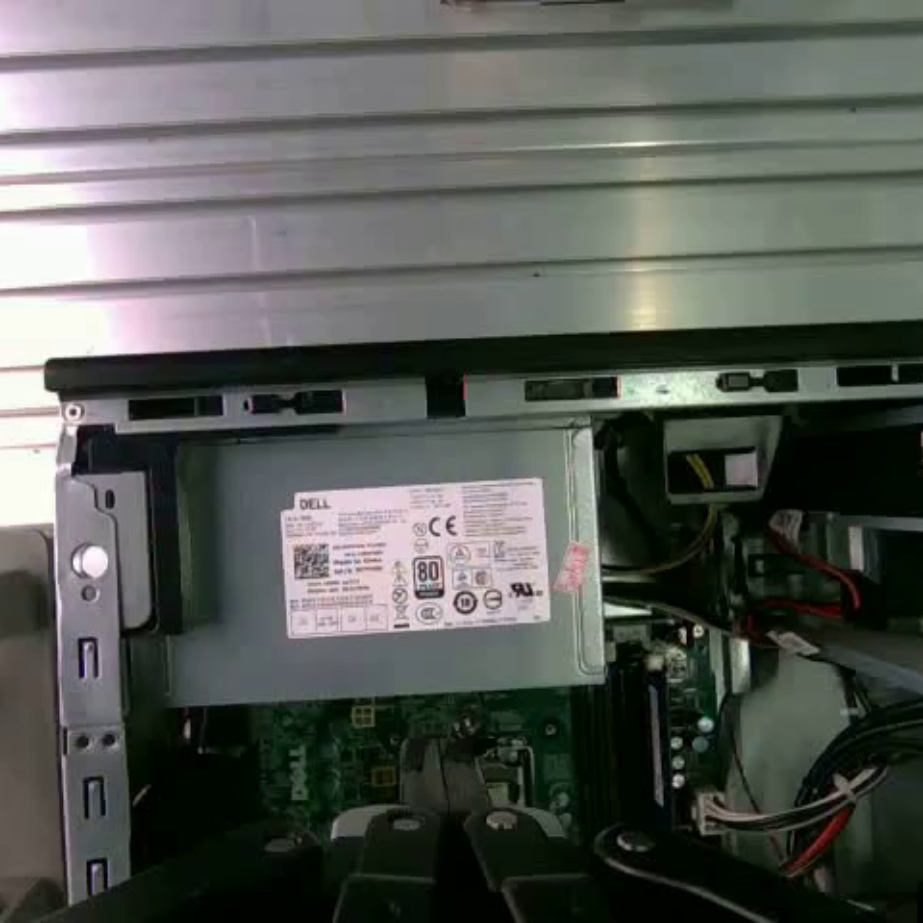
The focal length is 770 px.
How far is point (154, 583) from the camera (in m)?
0.212
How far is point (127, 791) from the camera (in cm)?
20.8
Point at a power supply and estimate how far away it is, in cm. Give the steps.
Location: (395, 558)
Edge pixels: (374, 430), (388, 695)
Span in pixels = sqrt((388 - 374)^2 + (695 - 430)^2) = 265 px
Real span ≈ 7.8 cm
Depth = focal length * real span / span in pixels = 770 * 7.8 / 265 = 22.7 cm
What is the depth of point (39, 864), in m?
0.366
